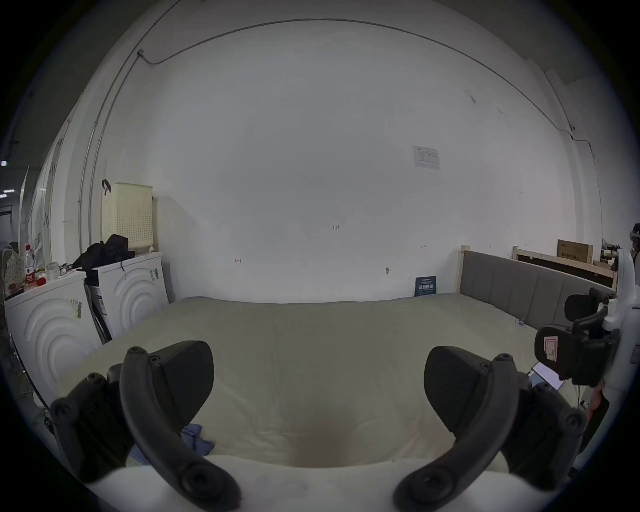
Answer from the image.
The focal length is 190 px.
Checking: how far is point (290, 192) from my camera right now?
Around 110.8 centimeters
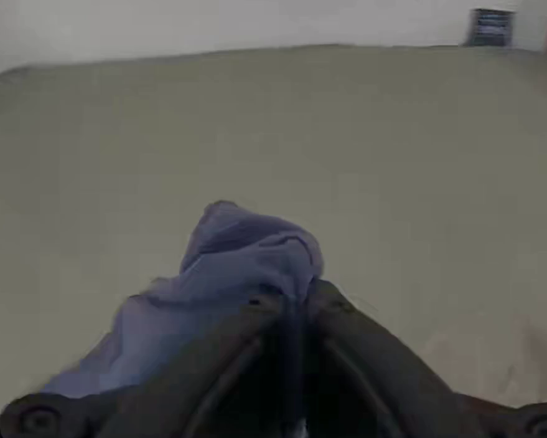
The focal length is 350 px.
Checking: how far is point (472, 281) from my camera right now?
Around 41.5 centimeters
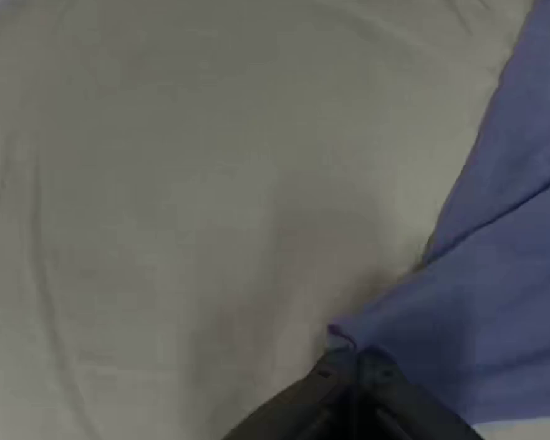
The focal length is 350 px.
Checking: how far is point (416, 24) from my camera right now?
Around 22.2 centimeters
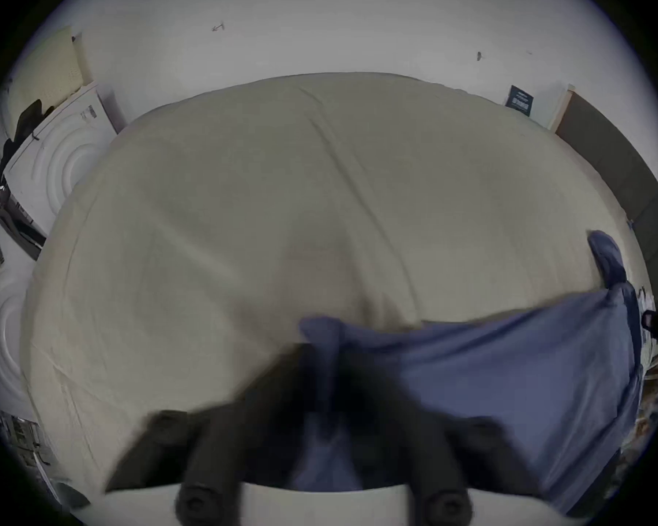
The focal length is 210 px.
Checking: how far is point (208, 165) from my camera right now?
Around 20.7 centimeters
